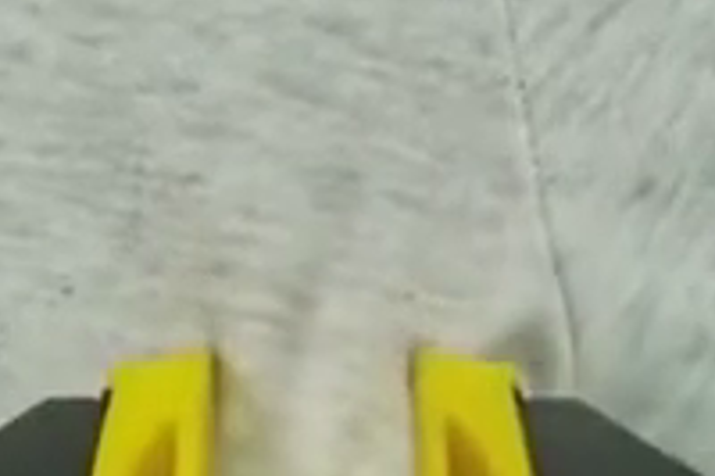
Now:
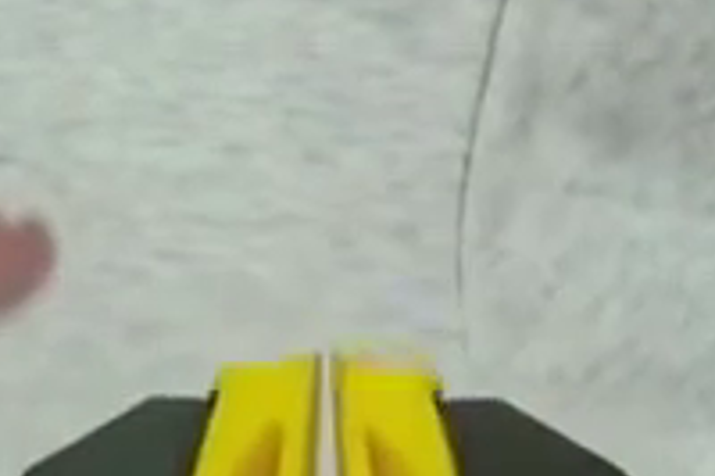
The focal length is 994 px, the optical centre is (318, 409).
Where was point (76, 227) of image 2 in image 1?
out of view
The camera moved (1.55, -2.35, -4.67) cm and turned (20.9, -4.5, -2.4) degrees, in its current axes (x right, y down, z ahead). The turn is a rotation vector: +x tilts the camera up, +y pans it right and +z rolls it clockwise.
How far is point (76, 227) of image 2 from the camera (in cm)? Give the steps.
Match in image 1: out of view, so can't triangulate
Depth ≈ 29.0 cm
